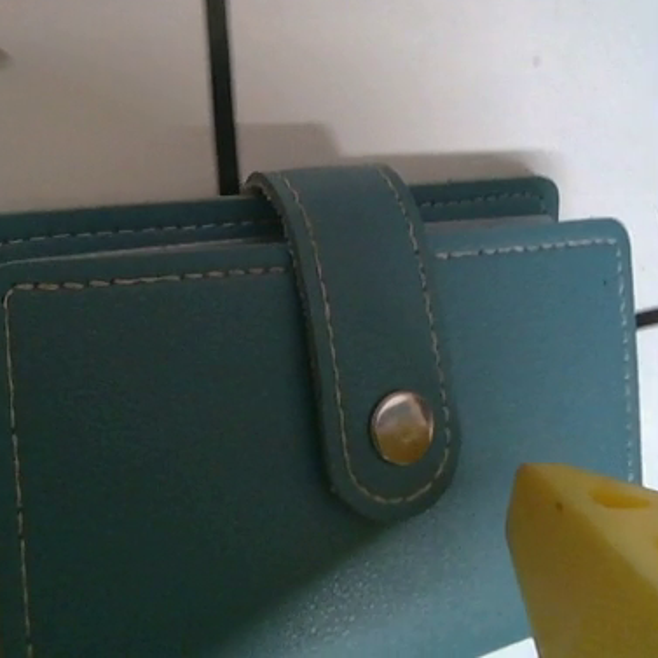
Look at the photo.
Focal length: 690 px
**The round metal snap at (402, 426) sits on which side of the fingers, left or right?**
right

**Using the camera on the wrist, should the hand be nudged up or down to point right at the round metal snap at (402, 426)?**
up

